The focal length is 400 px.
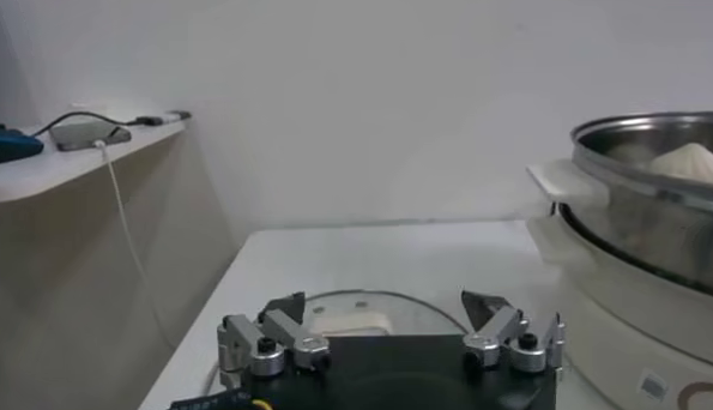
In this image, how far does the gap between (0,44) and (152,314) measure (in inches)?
22.02

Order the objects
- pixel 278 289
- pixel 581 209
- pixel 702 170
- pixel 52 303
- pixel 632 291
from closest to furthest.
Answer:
pixel 632 291
pixel 581 209
pixel 702 170
pixel 278 289
pixel 52 303

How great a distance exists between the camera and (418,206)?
723 mm

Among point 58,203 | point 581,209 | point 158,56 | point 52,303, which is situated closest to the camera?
point 581,209

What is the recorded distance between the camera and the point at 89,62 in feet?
2.211

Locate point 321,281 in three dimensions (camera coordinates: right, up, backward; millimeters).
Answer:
(-50, -110, -572)

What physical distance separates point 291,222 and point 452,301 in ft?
1.181

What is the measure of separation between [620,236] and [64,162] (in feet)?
1.849

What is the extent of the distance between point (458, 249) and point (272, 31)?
0.456 meters

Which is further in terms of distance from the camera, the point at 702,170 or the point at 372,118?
the point at 372,118

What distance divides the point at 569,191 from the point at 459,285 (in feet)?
0.823

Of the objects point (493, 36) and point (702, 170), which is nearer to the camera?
point (702, 170)

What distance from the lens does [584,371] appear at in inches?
14.44

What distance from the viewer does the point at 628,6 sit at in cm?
57.8

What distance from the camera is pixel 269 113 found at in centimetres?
68.1

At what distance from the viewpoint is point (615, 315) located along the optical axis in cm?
32.3

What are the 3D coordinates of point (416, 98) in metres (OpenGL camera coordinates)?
(0.099, 0.174, -0.653)

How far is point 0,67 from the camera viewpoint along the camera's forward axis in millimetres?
687

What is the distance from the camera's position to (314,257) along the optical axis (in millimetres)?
641

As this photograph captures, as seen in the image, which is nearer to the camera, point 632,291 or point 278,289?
point 632,291

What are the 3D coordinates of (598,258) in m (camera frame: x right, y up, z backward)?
(0.200, -0.044, -0.323)

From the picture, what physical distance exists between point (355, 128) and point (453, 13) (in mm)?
234

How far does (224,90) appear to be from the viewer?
673mm
